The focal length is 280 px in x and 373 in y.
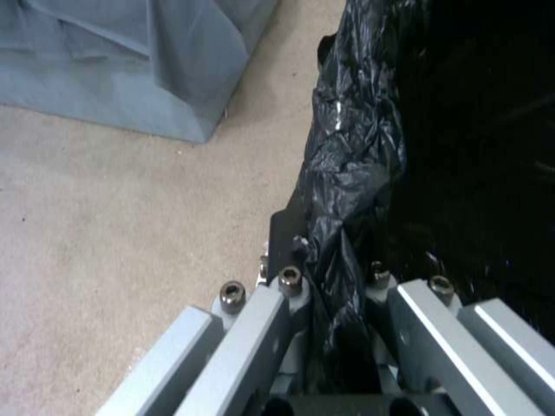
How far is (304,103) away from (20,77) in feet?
2.333

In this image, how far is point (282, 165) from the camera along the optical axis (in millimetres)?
563

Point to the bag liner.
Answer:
[347,174]

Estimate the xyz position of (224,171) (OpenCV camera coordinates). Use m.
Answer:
(-0.105, -0.062, 0.584)

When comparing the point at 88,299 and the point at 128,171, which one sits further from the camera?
the point at 128,171

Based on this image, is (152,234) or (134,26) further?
(152,234)

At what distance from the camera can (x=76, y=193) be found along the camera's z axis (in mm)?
638

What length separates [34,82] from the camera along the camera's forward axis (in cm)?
69.7

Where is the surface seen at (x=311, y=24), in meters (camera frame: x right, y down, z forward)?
(0.096, -0.375, 0.752)

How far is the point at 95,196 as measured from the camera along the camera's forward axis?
2.043ft

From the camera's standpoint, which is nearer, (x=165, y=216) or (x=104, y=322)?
(x=104, y=322)

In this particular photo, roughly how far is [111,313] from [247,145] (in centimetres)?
34.7

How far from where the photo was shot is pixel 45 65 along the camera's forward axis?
628 millimetres

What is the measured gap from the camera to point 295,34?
74.7 cm

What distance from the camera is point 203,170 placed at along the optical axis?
23.56 inches

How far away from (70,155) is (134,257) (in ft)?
1.127

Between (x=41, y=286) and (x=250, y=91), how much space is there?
52.5cm

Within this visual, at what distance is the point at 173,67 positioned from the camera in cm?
46.1
